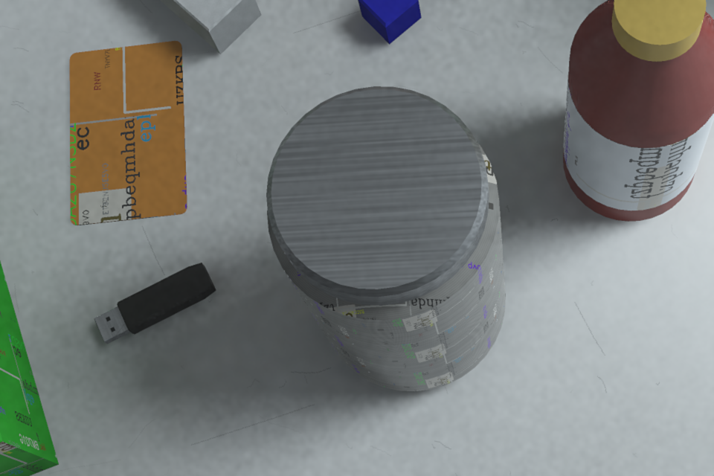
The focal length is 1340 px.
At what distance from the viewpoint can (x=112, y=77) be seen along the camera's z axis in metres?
0.626

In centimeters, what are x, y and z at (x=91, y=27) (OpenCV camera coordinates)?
(-12.6, -10.0, 63.6)

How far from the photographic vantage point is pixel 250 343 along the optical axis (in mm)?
580

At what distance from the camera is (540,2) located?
61.1 cm

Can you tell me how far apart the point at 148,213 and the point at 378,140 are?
195 mm

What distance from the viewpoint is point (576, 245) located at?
57.6cm

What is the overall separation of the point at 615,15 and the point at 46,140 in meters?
0.290

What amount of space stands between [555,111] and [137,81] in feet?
0.634

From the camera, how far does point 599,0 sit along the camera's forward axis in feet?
1.995

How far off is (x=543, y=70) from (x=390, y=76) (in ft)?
0.227

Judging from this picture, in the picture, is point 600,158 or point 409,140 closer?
point 409,140

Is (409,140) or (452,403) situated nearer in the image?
(409,140)

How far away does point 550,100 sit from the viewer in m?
0.597

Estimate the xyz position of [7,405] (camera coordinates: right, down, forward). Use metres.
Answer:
(-0.140, 0.067, 0.536)

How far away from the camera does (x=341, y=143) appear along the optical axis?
44.0 cm

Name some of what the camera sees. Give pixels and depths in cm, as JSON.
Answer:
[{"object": "bottle", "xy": [638, 105], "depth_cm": 47.1}, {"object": "card", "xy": [127, 134], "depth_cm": 61.6}]

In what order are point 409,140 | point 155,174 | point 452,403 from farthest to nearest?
point 155,174 > point 452,403 > point 409,140

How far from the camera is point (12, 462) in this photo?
54.5 cm
